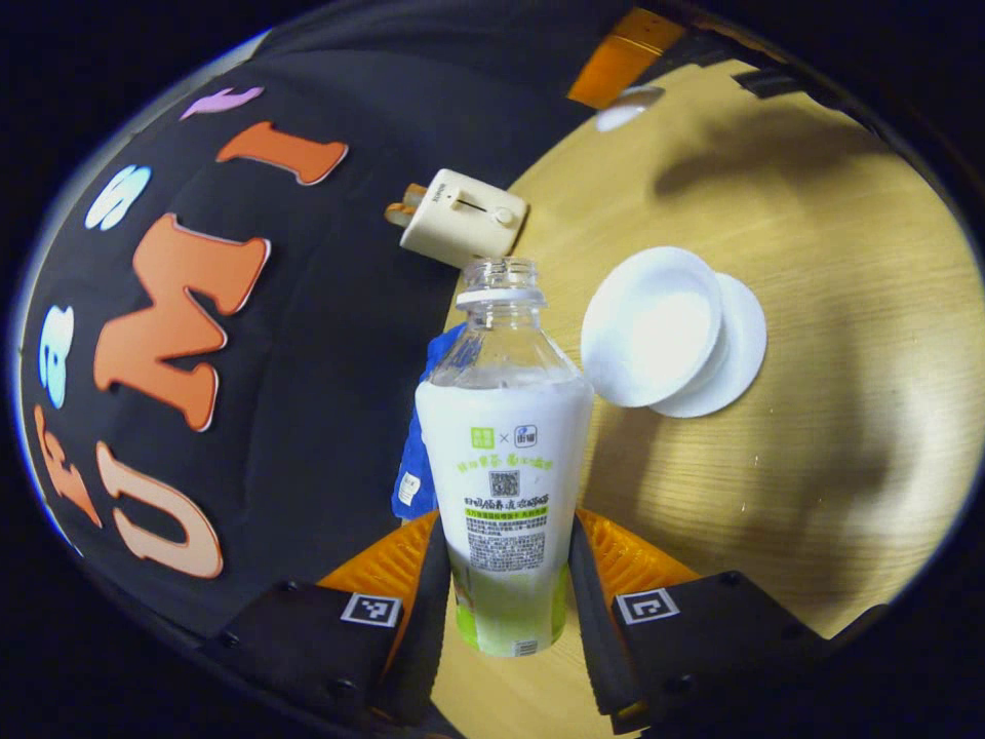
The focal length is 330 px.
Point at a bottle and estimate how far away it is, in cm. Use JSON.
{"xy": [504, 396], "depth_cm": 9.0}
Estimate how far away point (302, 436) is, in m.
0.51
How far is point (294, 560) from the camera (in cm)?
46.0
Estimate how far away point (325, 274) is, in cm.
53.0
